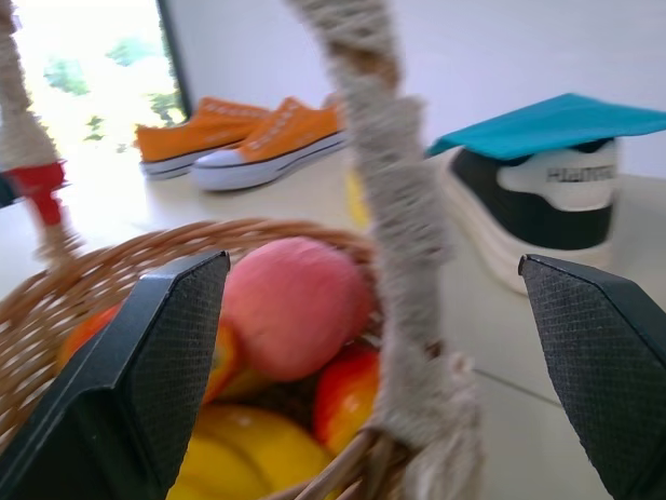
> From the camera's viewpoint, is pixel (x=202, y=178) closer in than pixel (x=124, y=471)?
No.
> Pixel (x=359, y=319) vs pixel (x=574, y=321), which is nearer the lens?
Pixel (x=574, y=321).
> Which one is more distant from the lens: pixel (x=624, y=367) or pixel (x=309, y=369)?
Pixel (x=309, y=369).
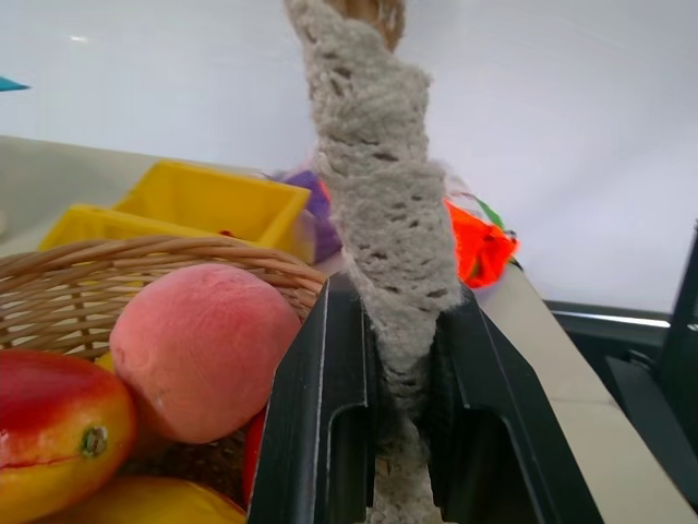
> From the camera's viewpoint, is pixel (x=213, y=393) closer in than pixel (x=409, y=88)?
No.
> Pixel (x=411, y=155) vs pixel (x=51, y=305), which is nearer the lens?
Pixel (x=411, y=155).
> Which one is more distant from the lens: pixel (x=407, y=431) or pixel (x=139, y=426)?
Pixel (x=139, y=426).
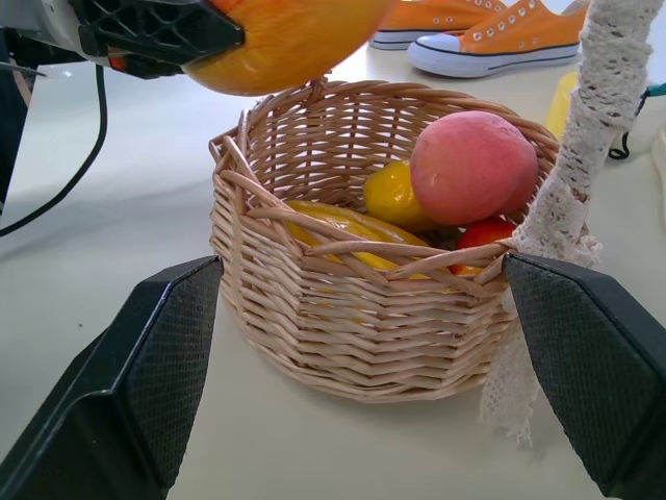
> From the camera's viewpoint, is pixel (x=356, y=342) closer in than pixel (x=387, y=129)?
Yes.
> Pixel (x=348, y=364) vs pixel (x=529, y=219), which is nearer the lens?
Pixel (x=529, y=219).
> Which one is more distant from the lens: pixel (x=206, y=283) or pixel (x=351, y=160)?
Pixel (x=351, y=160).
